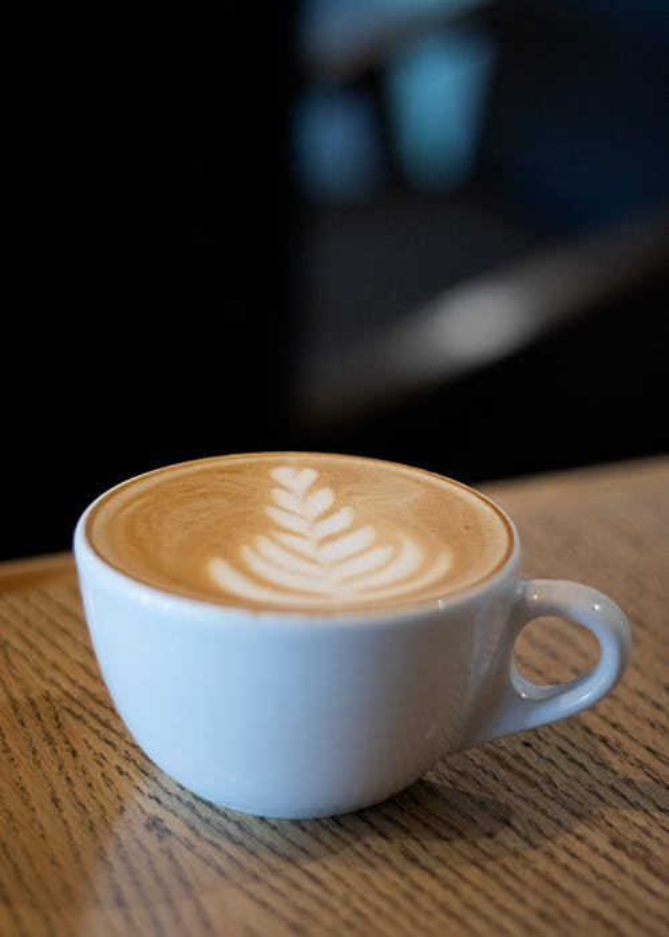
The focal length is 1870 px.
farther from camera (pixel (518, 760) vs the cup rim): pixel (518, 760)
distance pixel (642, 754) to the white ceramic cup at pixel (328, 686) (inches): 4
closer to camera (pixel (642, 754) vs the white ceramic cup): white ceramic cup
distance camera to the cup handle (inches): 17
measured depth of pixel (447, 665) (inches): 16
